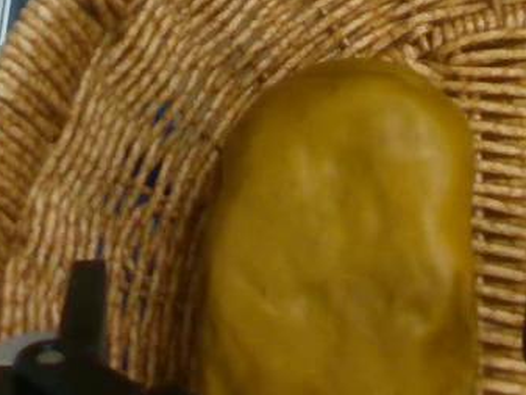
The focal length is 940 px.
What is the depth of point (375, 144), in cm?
17.9
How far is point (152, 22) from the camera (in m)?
0.21
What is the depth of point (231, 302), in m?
0.18
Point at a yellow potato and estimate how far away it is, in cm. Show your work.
Pixel: (337, 319)
Edges: (206, 253), (468, 246)
Size in the image = √((468 − 206)² + (253 − 246)²) = 262 px
True size ≈ 4.9 cm
Depth = focal length × true size / size in the image = 940 × 4.9 / 262 = 17.6 cm
